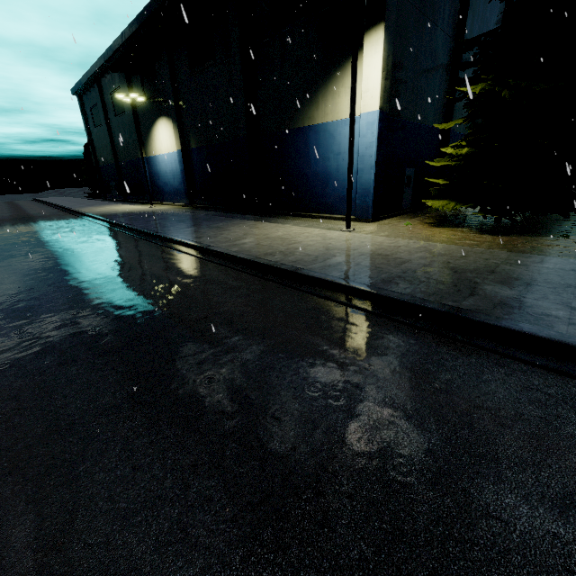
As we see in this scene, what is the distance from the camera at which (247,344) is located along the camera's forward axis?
4750 millimetres

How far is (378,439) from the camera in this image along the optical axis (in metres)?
2.96

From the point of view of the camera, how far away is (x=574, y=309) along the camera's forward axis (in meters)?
4.92

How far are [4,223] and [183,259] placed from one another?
21690mm

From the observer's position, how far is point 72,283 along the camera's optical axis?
7969mm

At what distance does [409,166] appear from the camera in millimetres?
18047

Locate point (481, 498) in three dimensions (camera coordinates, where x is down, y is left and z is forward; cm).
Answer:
(175, -160, 239)

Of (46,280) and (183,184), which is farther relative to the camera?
(183,184)

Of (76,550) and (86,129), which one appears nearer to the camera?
(76,550)

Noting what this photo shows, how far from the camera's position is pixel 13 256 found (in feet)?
37.6

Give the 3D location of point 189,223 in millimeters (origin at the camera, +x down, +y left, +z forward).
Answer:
(-3662, 5609, 16391)

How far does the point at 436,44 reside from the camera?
17000 millimetres

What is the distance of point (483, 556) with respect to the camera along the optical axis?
2031 mm

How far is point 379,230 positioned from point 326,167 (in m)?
6.11

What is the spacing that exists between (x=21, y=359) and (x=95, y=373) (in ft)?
4.99

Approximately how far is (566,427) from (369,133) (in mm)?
14339

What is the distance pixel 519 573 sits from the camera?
6.36 feet

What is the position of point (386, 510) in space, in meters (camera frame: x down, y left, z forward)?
(1.80, -0.80, 2.33)

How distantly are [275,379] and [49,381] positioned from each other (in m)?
3.17

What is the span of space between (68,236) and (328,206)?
14560mm

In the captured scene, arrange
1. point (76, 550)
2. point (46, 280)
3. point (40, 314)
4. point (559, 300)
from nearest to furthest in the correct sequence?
point (76, 550) → point (559, 300) → point (40, 314) → point (46, 280)

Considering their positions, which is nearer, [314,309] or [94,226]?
[314,309]

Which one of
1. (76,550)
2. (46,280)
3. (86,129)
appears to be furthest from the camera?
(86,129)
